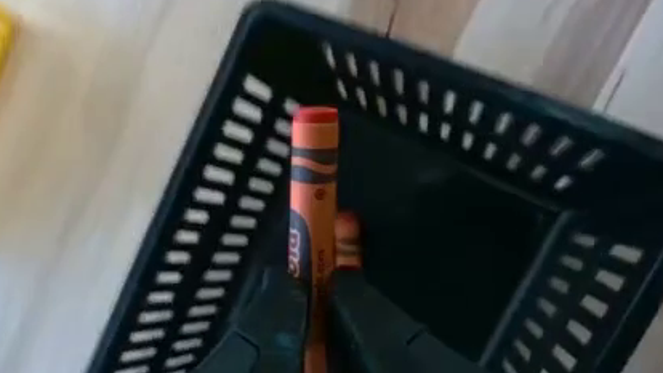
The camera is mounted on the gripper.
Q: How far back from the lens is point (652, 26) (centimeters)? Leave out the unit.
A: 16.4
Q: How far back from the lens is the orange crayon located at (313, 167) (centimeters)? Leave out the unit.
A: 9.6
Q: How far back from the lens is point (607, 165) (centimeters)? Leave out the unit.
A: 12.5
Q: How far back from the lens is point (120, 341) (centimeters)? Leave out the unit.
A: 14.4
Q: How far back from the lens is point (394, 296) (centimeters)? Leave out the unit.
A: 17.5
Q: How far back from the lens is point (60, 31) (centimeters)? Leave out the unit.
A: 21.8
